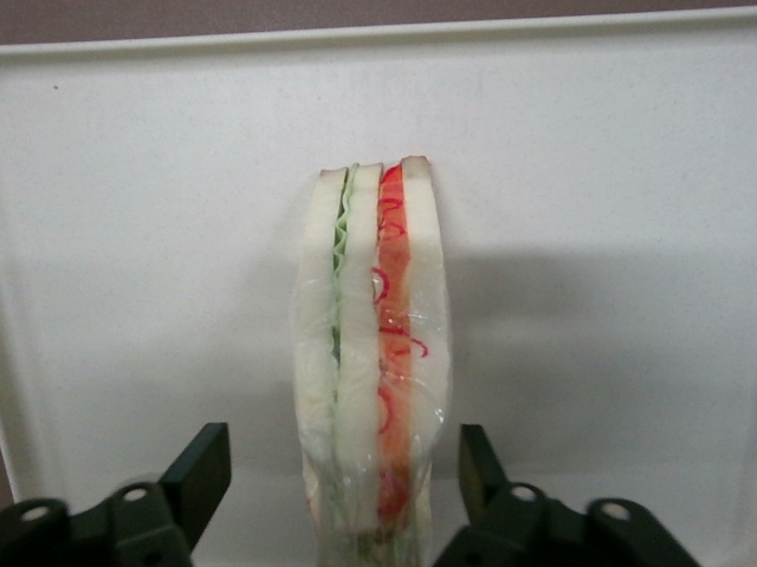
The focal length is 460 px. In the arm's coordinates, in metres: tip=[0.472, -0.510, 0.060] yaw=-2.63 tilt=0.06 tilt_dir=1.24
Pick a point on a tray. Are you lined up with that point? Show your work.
Tray: pixel (589, 142)
Going straight down, the gripper lands at: (347, 436)
Offset right in the image ≈ 0.098 m
Offset up in the image ≈ 0.105 m
Image right, in the arm's axes = (cos(yaw), sin(yaw)) = (cos(-2.63), sin(-2.63)) = (-0.872, -0.490)
Image up, in the arm's axes = (-sin(yaw), cos(yaw)) = (0.490, -0.872)
Move = offset right × image right + offset up × image up = 0.098 × (-0.872, -0.490) + 0.105 × (0.490, -0.872) = (-0.034, -0.140) m
Goal = tip + move = (0.472, -0.510) + (-0.034, -0.140) = (0.438, -0.650) m
Length of the move = √((-0.034)² + (-0.140)²) = 0.144 m
Lined up (within 0.02 m)? 0.144 ≥ 0.02, so no
